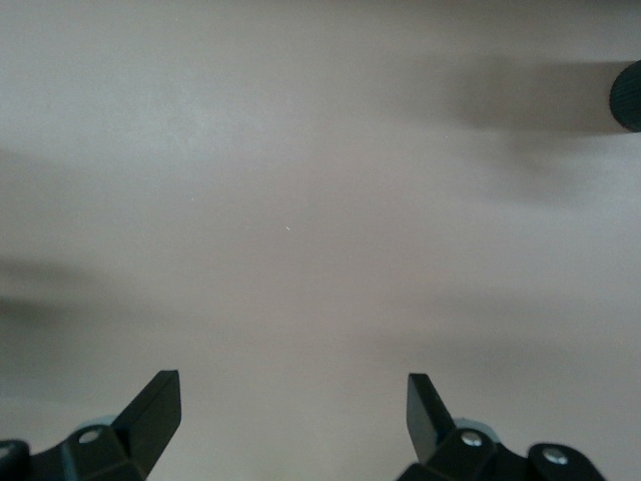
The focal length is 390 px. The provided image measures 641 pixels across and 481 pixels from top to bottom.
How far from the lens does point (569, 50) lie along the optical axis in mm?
526

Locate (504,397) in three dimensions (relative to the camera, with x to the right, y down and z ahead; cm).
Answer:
(28.3, 24.3, 60.1)

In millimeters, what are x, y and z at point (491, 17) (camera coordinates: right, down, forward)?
(230, -307, 524)

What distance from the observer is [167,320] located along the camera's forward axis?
1.989 feet

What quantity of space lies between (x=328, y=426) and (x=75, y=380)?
1.375 feet

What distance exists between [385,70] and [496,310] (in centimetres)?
38.7

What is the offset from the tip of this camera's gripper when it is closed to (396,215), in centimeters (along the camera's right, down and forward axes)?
(11.8, -9.8, 40.5)

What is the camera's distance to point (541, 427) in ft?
1.99

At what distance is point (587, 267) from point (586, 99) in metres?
0.24

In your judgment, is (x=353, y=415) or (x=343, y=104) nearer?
(x=343, y=104)

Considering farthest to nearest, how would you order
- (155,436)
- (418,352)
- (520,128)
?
(418,352) > (520,128) > (155,436)

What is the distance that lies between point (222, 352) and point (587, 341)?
1.841ft

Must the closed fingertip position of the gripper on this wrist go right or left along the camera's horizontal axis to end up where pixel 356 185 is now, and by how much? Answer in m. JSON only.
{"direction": "right", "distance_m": 0.059}

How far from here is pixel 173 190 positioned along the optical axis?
0.58 metres

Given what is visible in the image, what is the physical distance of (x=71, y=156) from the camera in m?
0.58

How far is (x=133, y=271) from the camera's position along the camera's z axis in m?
0.60

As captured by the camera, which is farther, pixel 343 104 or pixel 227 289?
pixel 227 289

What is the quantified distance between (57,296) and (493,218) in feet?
2.23

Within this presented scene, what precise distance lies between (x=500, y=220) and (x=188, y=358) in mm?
521

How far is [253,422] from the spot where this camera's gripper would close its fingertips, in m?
0.53

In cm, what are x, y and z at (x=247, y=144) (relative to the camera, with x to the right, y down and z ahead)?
(-10.9, -14.1, 56.2)

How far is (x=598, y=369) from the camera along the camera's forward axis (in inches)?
23.19

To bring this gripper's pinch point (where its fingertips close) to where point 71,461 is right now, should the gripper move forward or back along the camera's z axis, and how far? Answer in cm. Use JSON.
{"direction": "back", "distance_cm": 6.7}

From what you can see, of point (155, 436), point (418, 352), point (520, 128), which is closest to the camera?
point (155, 436)

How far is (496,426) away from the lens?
1.997 feet

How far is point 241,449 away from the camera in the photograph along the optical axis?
24.93 inches
